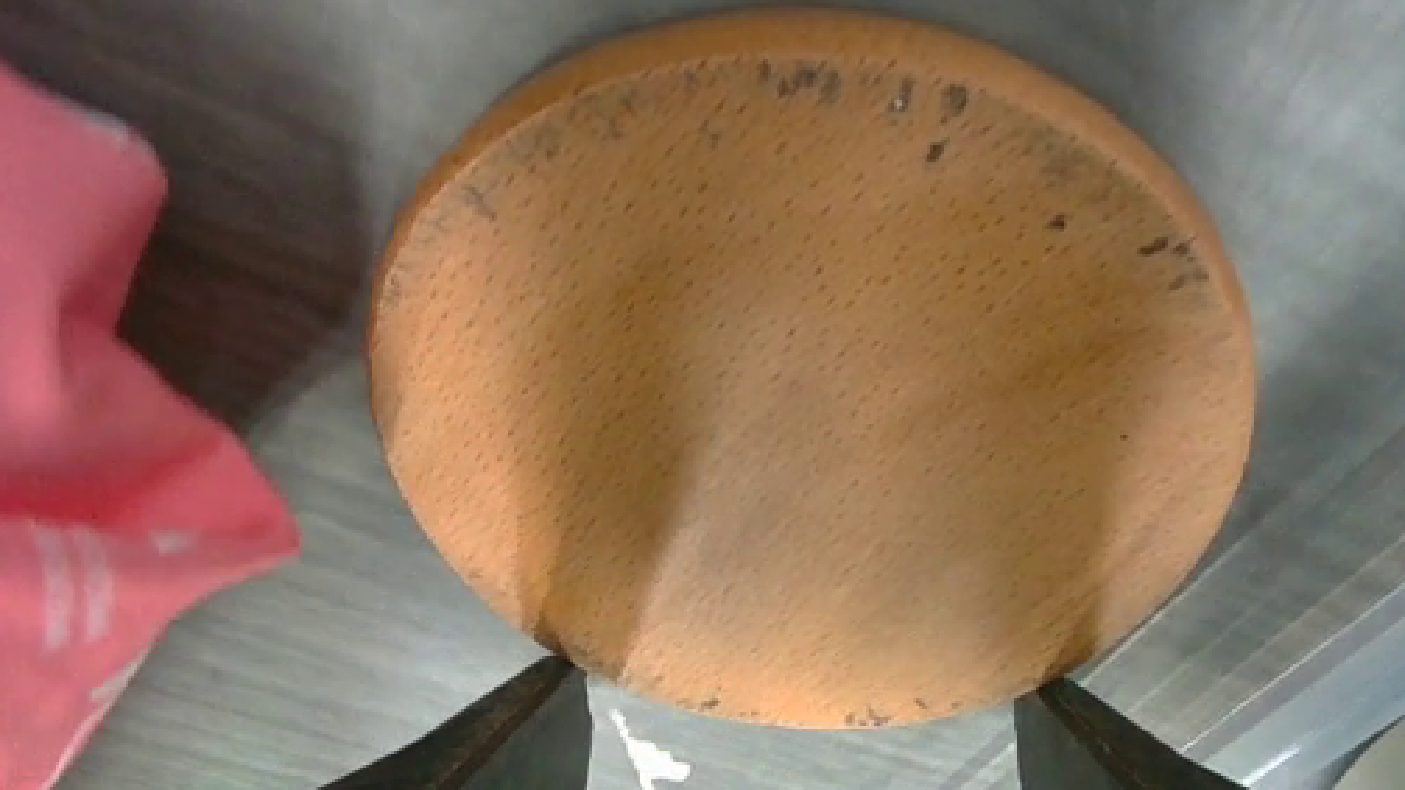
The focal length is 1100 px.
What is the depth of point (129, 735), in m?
0.170
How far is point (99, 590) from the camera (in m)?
0.087
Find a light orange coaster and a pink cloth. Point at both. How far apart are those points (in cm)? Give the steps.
Light orange coaster: pixel (814, 355), depth ≈ 10.0 cm
Pink cloth: pixel (87, 503), depth ≈ 8.6 cm
Difference in the image plane ≈ 5.9 cm
Depth difference = 10.0 - 8.6 = 1.4 cm
Total distance = sqrt(difference in the image plane^2 + depth difference^2) = sqrt(5.9^2 + 1.4^2) = 6.1 cm
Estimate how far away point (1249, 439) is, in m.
0.116
